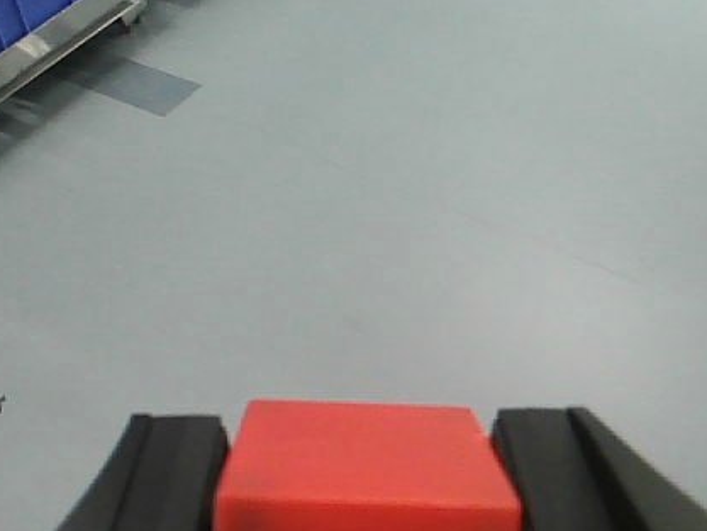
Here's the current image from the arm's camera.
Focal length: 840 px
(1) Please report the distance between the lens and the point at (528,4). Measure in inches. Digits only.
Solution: 96.5
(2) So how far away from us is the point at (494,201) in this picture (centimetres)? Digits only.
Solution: 142.5
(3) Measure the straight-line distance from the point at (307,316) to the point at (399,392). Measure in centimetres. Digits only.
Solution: 43.0
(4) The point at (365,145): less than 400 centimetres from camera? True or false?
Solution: True
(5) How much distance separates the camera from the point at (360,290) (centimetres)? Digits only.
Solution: 140.8
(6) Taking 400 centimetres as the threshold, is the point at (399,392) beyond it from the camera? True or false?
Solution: False
